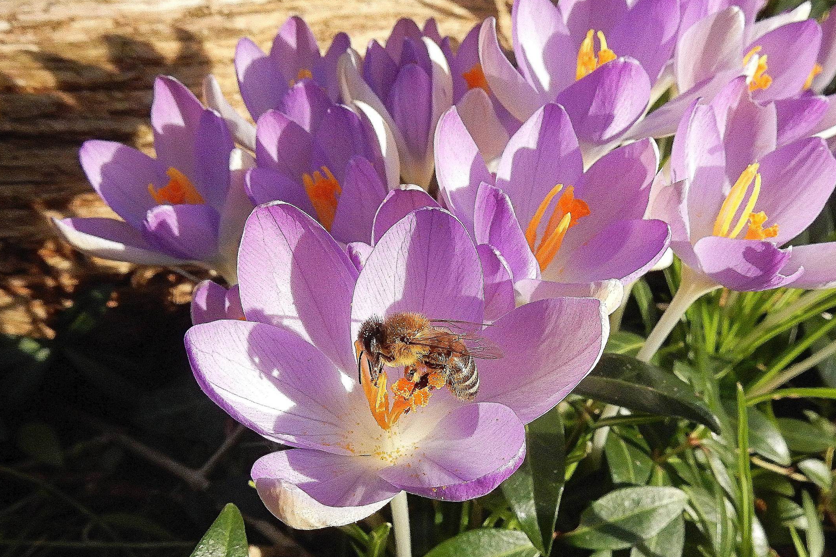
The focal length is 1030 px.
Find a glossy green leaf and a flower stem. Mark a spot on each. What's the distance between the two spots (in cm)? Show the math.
Glossy green leaf: at (539, 481), depth ≈ 13.5 cm
Flower stem: at (658, 338), depth ≈ 14.8 cm
Offset in the image plane ≈ 2.6 cm
Depth offset = 14.8 - 13.5 = 1.3 cm
Distance = √(offset in the image plane² + depth offset²) = √(2.6² + 1.3²) = 2.9 cm
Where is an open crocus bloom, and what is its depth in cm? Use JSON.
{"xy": [344, 398], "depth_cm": 12.7}
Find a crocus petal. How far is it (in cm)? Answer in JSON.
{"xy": [280, 387], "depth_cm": 12.2}
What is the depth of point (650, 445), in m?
0.174
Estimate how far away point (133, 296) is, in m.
0.223
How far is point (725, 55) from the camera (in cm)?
15.1
